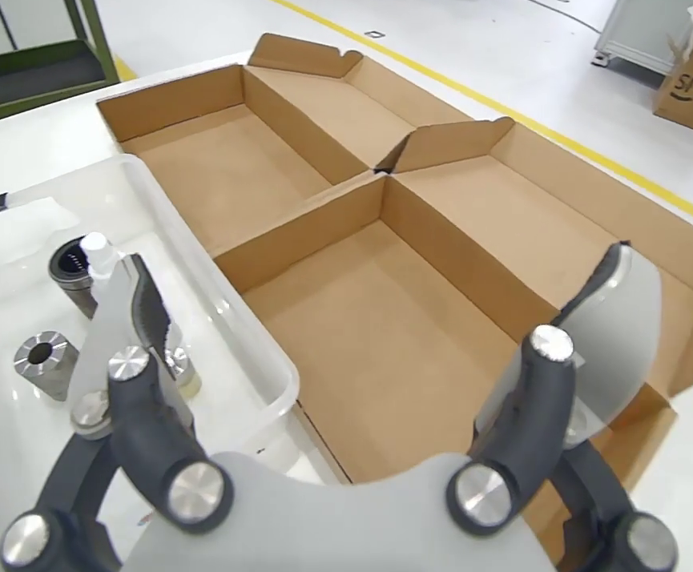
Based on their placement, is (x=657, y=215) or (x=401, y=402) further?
(x=657, y=215)

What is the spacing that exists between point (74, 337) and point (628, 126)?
2225 millimetres

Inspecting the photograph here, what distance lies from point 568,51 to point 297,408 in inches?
111.10

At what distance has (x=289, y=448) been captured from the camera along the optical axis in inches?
12.47

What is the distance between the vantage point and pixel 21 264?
0.372m

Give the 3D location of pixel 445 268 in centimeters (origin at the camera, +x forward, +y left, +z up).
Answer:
(40.7, -10.4, 1.9)

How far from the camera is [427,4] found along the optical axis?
2.550 metres

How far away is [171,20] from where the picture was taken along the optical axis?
7.041 ft

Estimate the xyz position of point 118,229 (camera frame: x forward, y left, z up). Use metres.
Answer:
(0.411, 0.246, 0.060)

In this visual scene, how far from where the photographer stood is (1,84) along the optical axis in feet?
2.991

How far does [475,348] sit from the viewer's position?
1.215 feet

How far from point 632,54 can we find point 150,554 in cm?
278.0

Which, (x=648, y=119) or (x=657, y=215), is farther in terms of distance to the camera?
(x=648, y=119)

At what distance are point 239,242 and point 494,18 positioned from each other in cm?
306.0

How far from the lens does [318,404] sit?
0.336 metres

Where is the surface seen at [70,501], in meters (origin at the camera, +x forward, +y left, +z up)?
(0.077, 0.053, -0.041)

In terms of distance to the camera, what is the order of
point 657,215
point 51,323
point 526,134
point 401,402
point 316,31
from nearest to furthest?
point 401,402 → point 51,323 → point 657,215 → point 526,134 → point 316,31

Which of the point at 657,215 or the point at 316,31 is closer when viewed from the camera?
the point at 657,215

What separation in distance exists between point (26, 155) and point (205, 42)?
1945 millimetres

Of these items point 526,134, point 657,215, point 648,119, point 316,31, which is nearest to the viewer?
point 657,215

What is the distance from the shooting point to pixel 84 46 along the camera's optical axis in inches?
40.36

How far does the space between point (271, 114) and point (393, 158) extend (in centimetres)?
23.3

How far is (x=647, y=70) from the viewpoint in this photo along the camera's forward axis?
2068mm
